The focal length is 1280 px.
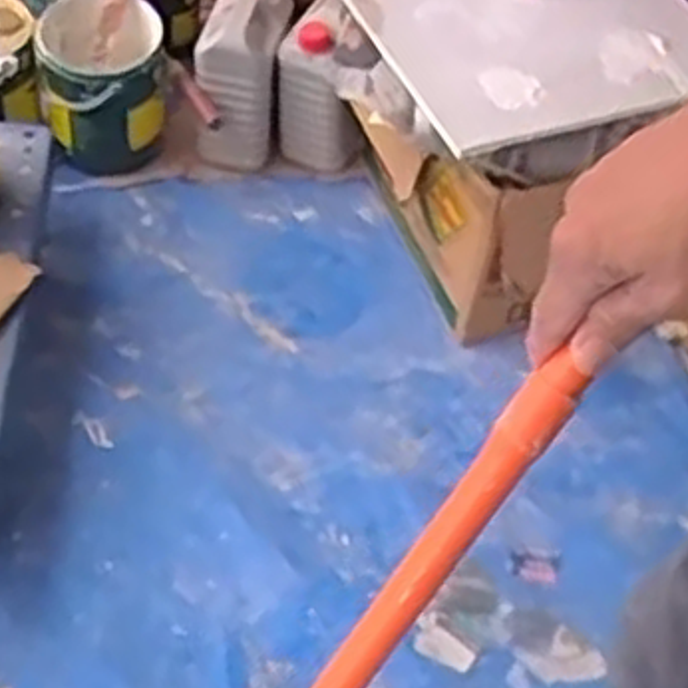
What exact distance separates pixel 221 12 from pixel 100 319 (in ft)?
1.40

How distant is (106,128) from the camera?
5.433 feet

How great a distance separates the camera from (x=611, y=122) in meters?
1.45

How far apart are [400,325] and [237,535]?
0.35 meters

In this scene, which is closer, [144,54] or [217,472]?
[217,472]

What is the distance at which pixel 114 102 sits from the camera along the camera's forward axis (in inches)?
64.34

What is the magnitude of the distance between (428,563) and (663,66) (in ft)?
3.46

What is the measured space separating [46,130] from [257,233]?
30.3cm

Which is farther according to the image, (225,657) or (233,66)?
(233,66)

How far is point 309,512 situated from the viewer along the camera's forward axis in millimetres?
1431

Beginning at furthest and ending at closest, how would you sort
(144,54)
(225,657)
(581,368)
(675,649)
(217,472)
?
(144,54)
(217,472)
(225,657)
(675,649)
(581,368)

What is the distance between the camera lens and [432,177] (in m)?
1.50

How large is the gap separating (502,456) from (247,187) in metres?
1.22

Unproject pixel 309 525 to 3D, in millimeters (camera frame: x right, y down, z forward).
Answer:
(-39, 199, 1416)

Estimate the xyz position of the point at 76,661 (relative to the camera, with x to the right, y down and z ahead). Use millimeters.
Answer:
(-275, 326, 1307)

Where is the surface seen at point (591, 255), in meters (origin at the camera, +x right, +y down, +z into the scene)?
(0.092, -0.033, 0.493)

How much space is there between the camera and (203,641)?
1.33 m

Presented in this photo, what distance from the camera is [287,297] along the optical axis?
1617 millimetres

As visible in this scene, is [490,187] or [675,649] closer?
[675,649]

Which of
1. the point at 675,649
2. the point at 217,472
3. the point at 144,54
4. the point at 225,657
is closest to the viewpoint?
the point at 675,649

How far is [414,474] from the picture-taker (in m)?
1.44

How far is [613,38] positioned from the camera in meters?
1.49

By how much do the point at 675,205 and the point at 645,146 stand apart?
0.04 m
